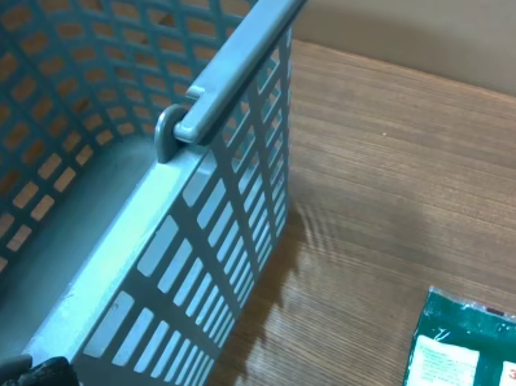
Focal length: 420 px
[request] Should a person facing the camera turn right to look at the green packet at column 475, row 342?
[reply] no
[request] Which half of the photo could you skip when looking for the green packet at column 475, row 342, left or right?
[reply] left
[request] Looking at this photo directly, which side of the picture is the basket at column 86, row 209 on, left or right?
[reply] left
